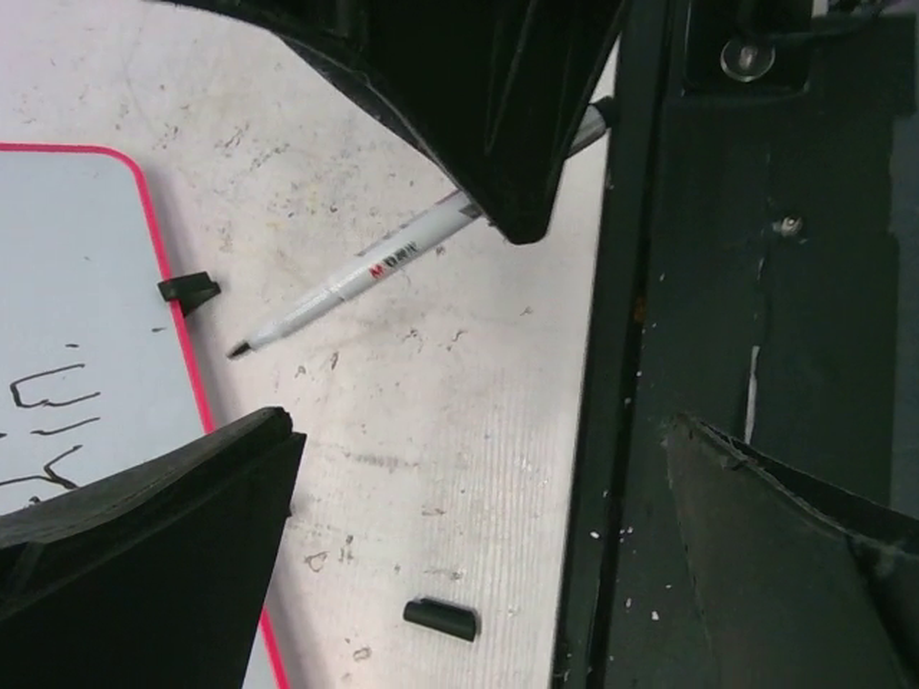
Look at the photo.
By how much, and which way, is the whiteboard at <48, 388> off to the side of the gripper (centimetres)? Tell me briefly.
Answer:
Just about 24.3 centimetres to the left.
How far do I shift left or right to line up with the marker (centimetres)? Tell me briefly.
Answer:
Roughly 1.0 centimetres to the left for the marker.
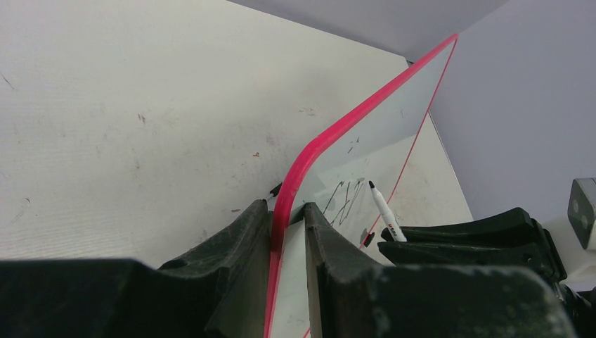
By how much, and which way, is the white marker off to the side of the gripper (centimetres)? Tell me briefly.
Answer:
Just about 9.6 centimetres to the right.
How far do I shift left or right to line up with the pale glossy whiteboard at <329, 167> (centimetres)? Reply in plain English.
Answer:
Roughly 2.2 centimetres to the right for the pale glossy whiteboard at <329, 167>.
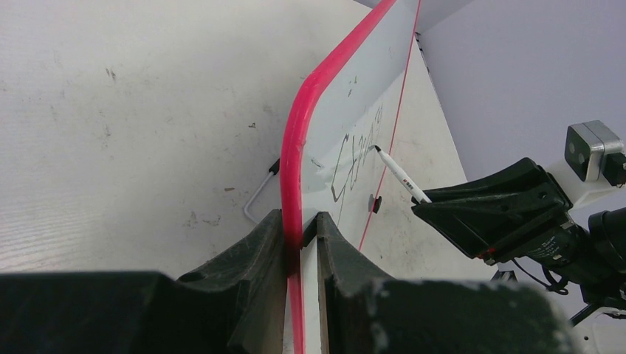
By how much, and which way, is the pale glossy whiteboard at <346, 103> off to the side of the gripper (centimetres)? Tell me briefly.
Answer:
Just about 2.1 centimetres to the right.
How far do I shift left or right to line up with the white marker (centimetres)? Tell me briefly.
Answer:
Roughly 11.8 centimetres to the right for the white marker.
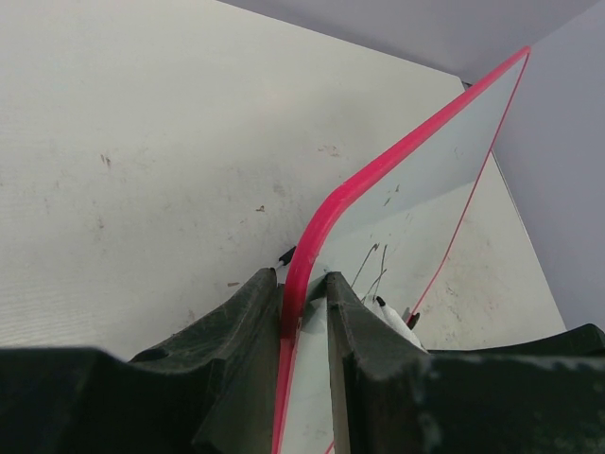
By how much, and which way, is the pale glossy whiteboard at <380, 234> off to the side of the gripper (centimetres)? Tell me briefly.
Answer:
Just about 3.4 centimetres to the right.
